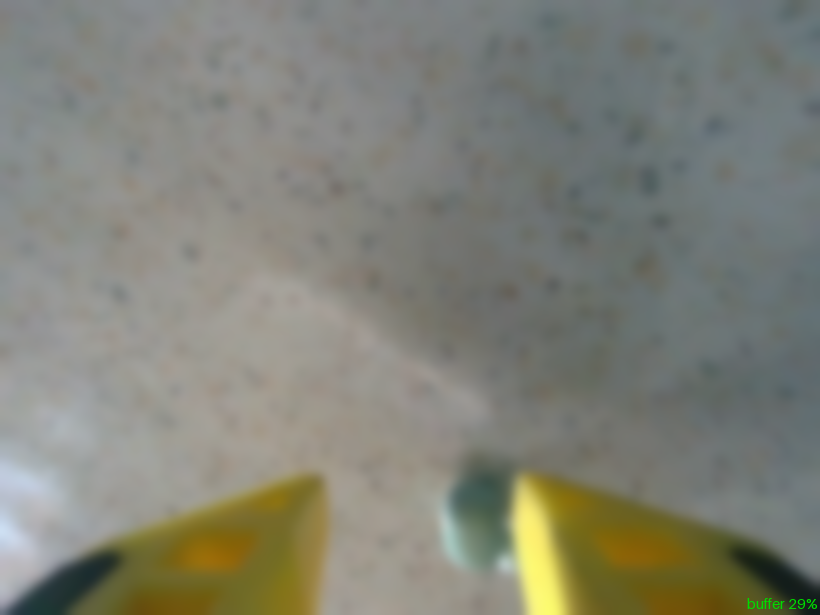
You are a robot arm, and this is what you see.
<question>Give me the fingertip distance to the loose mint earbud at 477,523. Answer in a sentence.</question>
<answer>I estimate 3.2 centimetres.</answer>
